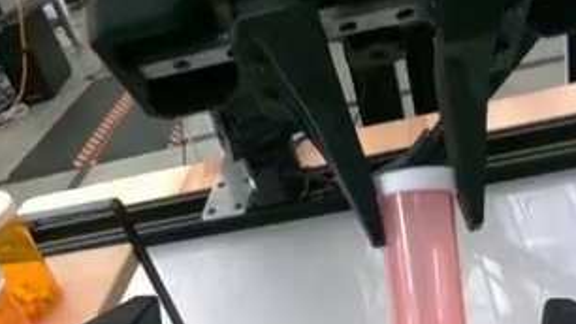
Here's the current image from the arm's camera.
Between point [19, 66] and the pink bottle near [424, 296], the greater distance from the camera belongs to point [19, 66].
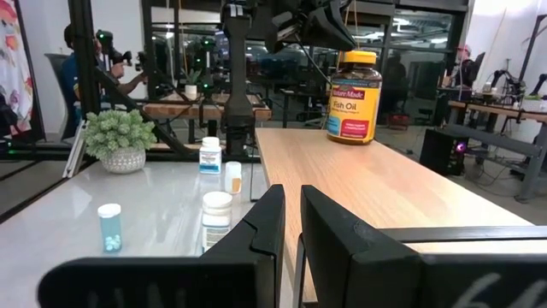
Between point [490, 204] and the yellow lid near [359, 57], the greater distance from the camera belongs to the yellow lid near [359, 57].
